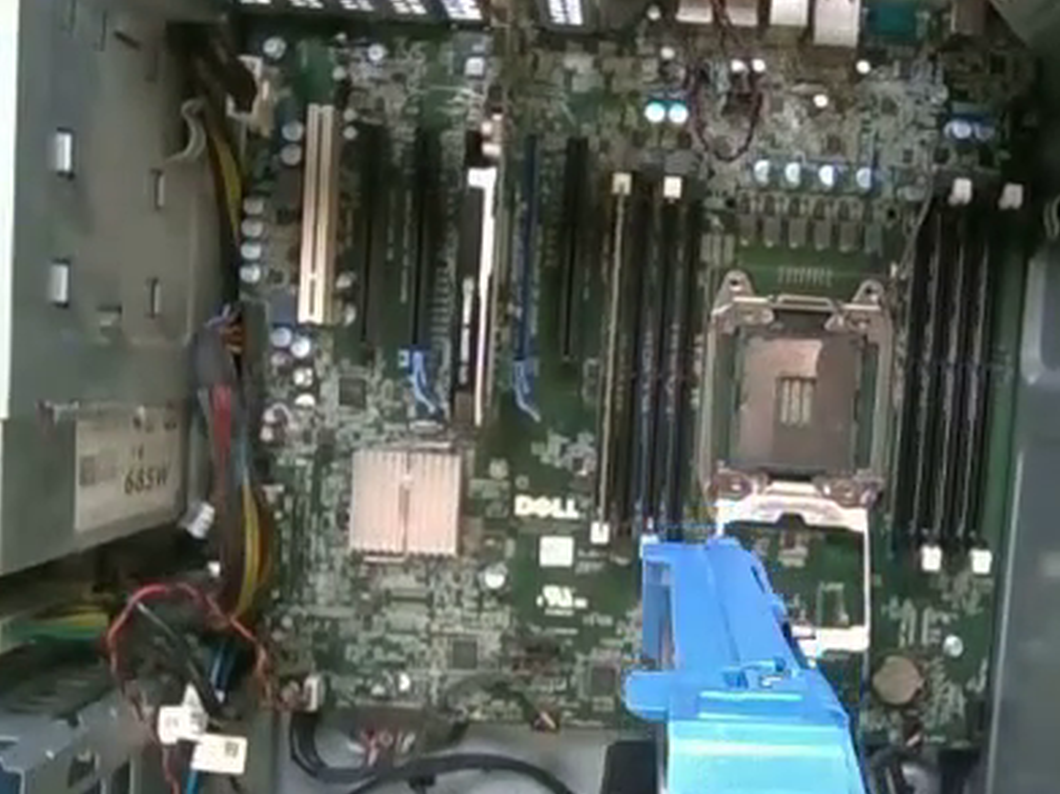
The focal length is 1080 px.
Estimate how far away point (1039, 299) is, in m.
0.443
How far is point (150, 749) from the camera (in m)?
0.395
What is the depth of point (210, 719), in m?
0.400
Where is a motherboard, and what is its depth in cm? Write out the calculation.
Location: (597, 294)
Edges: (264, 336), (1011, 372)
Span in pixels = √((1011 - 264)² + (372 - 336)²) = 748 px
True span ≈ 30.7 cm
Distance from the camera = focal length × true span / span in pixels = 1080 × 30.7 / 748 = 44.3 cm
